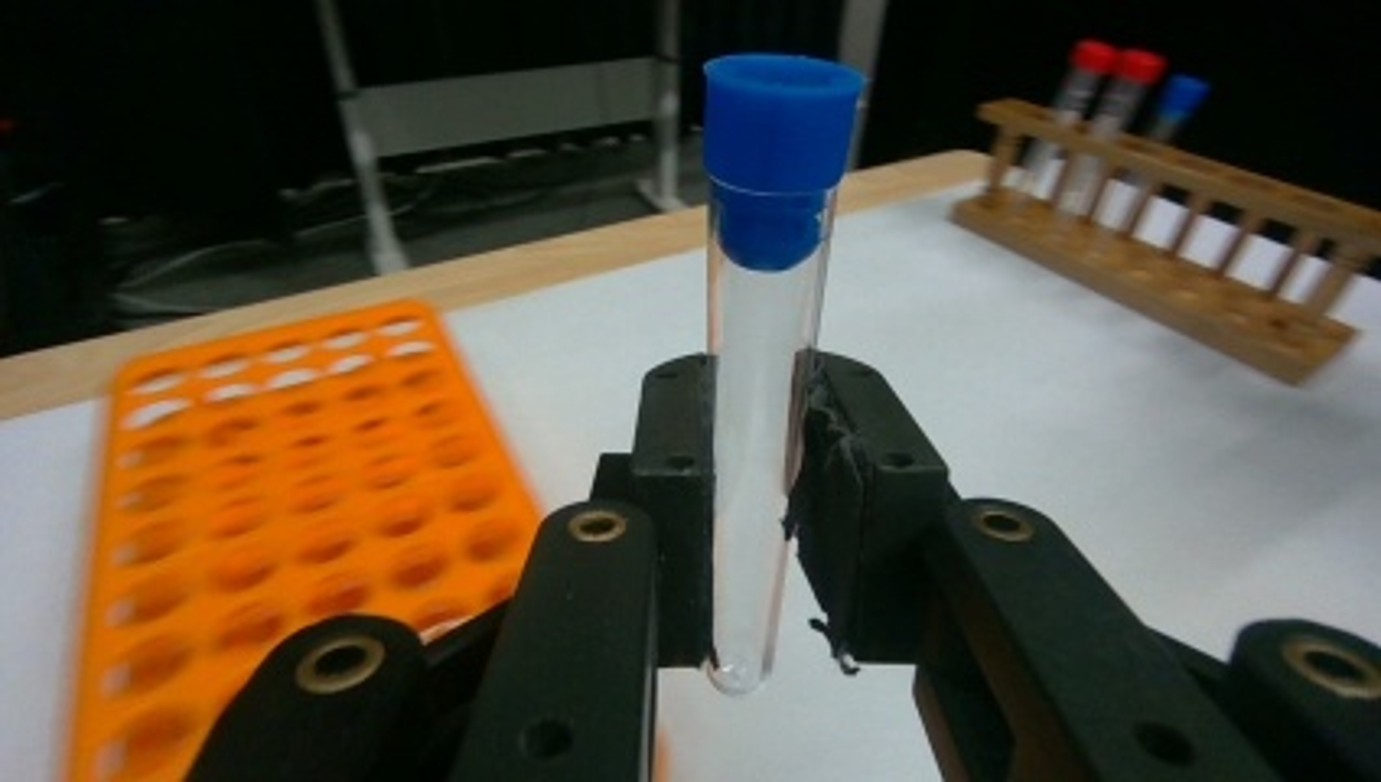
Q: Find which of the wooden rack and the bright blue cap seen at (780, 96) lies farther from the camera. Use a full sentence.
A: Of the wooden rack and the bright blue cap seen at (780, 96), the one with the larger depth is the wooden rack.
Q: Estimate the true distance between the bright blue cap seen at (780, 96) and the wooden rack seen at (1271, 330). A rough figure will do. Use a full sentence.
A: The distance of the bright blue cap seen at (780, 96) from the wooden rack seen at (1271, 330) is about 47 cm.
